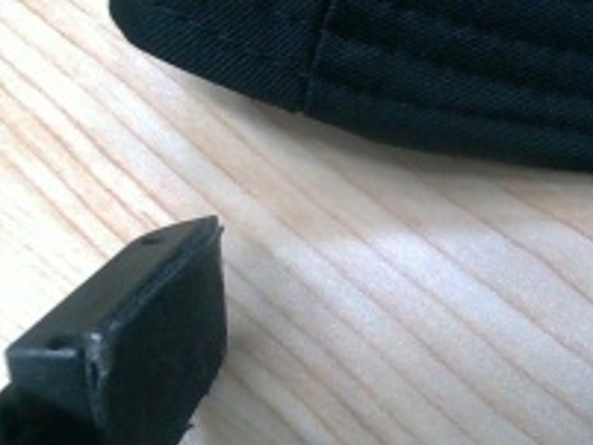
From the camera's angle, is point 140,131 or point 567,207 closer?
point 567,207

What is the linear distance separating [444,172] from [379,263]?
0.022 metres

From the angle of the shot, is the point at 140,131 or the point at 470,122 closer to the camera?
the point at 470,122

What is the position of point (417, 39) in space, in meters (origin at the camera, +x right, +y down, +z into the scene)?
(0.019, -0.029, 0.100)

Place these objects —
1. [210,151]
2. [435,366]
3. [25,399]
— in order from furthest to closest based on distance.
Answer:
[210,151] > [435,366] > [25,399]

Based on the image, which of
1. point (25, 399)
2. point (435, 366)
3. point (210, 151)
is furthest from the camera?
point (210, 151)

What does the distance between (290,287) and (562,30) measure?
0.203 ft

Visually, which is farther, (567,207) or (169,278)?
(567,207)

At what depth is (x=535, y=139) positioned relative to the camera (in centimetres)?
10.2

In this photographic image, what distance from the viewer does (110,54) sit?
14.1 cm

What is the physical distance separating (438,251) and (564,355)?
2.7 centimetres

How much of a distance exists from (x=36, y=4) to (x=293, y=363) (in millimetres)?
102

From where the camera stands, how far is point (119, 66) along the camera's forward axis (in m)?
0.139

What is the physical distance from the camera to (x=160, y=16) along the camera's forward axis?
10.3 centimetres

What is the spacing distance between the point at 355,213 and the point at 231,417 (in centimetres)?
4.0

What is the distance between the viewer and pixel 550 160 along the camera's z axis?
104mm

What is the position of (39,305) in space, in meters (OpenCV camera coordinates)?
(-0.042, 0.014, 0.115)

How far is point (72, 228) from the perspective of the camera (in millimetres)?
121

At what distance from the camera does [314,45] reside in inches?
3.95

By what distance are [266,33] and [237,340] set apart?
0.160ft

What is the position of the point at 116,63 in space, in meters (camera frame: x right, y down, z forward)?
(-0.036, -0.033, 0.140)

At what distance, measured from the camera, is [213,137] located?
127 mm

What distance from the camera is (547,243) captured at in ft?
0.346
